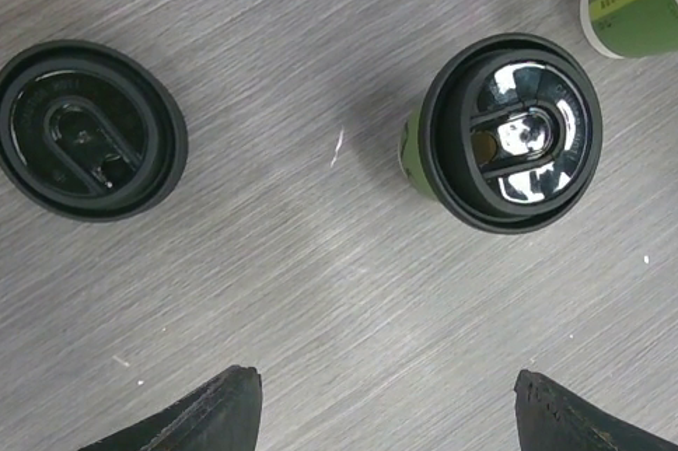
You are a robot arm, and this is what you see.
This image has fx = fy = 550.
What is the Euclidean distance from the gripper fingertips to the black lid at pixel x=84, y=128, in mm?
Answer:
221 millimetres
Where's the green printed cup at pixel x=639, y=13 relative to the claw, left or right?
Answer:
right
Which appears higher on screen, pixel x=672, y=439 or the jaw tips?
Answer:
the jaw tips
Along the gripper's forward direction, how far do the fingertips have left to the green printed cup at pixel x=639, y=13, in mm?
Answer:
236 millimetres
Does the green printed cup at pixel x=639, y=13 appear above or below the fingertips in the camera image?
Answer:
above
